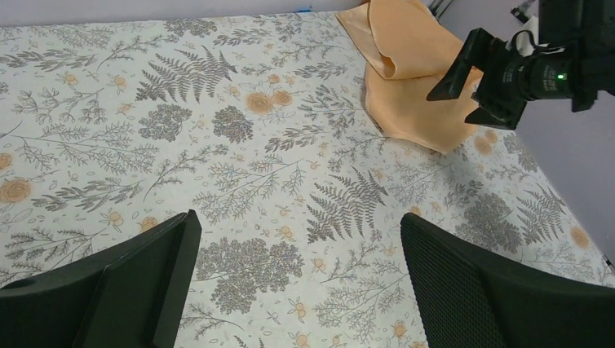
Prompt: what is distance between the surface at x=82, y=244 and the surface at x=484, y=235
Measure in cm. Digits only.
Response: 56.6

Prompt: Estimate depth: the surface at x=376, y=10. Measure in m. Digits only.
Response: 0.703

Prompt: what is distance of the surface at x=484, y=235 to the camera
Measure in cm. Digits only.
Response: 57.0

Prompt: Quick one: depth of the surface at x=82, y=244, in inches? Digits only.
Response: 14.6

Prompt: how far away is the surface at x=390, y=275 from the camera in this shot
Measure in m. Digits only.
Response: 0.480

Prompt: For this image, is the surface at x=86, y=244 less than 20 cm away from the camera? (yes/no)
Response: no

